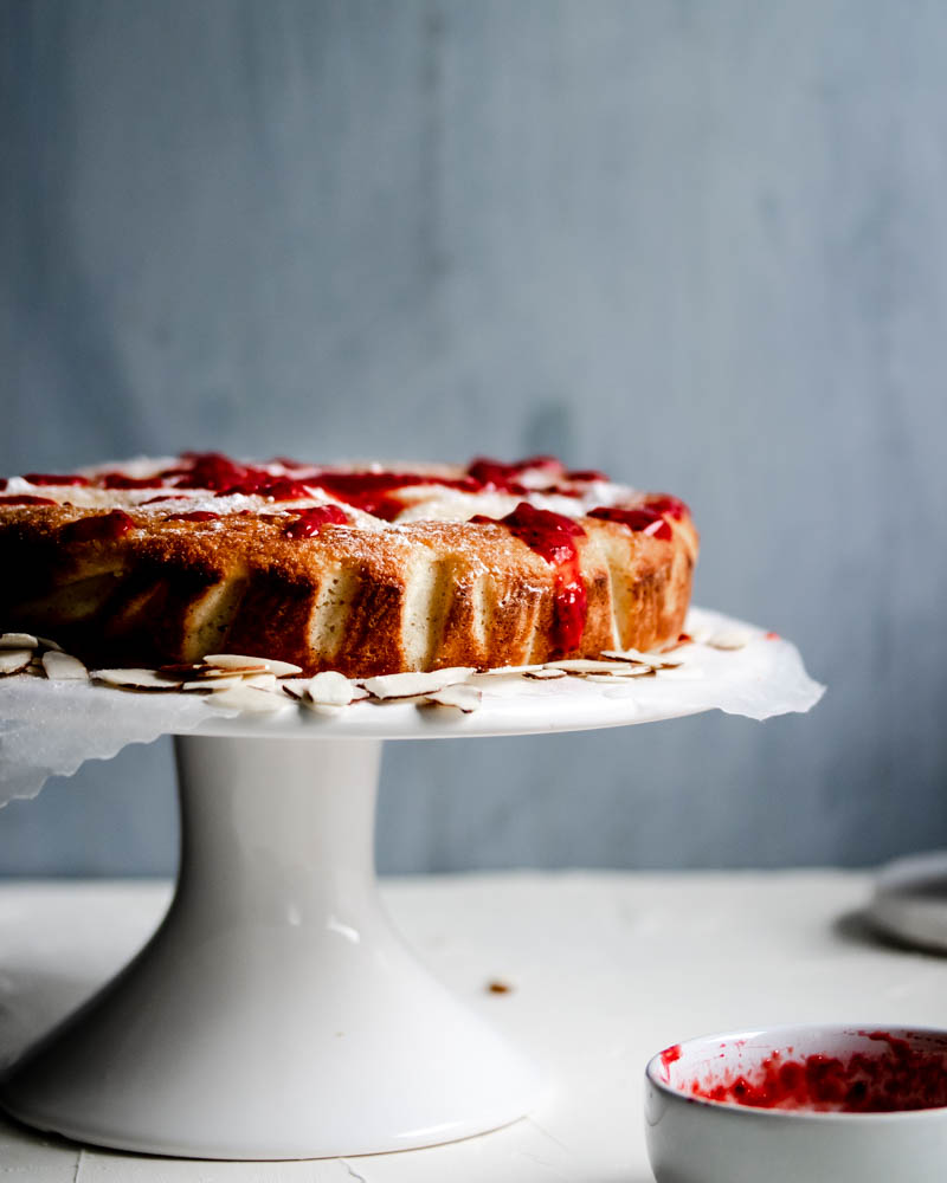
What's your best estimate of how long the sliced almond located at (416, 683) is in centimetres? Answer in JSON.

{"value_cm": 2.2}

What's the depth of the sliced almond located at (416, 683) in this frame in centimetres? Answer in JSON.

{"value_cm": 45.5}

